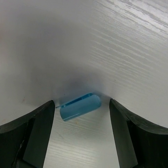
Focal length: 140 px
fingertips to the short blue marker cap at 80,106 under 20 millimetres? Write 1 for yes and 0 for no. 1
